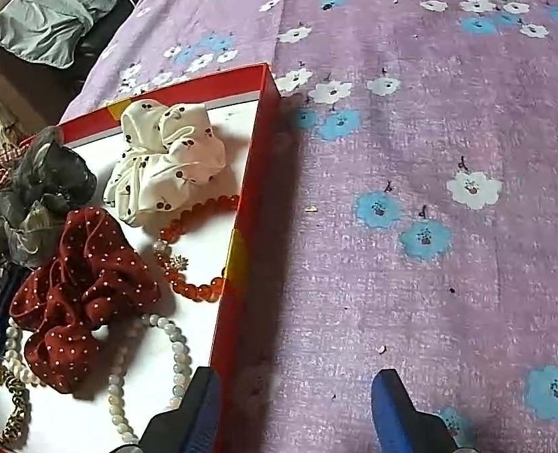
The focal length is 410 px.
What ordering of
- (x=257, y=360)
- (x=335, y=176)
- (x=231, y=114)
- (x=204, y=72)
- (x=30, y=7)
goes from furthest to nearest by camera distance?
1. (x=30, y=7)
2. (x=204, y=72)
3. (x=231, y=114)
4. (x=335, y=176)
5. (x=257, y=360)

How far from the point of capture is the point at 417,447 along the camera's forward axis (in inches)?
2.97

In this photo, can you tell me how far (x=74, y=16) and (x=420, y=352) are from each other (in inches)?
66.73

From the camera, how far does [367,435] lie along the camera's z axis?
0.145 m

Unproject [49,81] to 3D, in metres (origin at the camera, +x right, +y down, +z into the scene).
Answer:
(-0.977, -0.640, 1.485)

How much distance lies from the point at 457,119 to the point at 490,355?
5.18 inches

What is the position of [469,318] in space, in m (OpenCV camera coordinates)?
(0.079, 0.037, 0.154)

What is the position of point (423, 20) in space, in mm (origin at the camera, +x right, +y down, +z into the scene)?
(106, -158, 268)

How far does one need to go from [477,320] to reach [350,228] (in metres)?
0.075

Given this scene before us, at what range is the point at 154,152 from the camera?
0.244 meters

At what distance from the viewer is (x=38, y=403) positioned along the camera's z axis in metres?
0.206

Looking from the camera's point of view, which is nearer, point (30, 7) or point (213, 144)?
point (213, 144)

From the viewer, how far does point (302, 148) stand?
0.782ft

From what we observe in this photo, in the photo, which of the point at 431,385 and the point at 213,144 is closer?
the point at 431,385

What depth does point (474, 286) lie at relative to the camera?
6.32 inches

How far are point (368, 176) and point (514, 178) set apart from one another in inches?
3.01

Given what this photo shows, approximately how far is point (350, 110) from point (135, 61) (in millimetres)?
281

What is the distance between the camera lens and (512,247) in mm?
162

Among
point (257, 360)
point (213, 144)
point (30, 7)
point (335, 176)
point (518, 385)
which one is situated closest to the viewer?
point (518, 385)

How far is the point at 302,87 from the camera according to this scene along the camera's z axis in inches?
10.61

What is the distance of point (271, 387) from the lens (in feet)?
0.560

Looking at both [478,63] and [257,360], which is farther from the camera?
[478,63]

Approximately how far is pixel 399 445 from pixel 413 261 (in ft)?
0.351
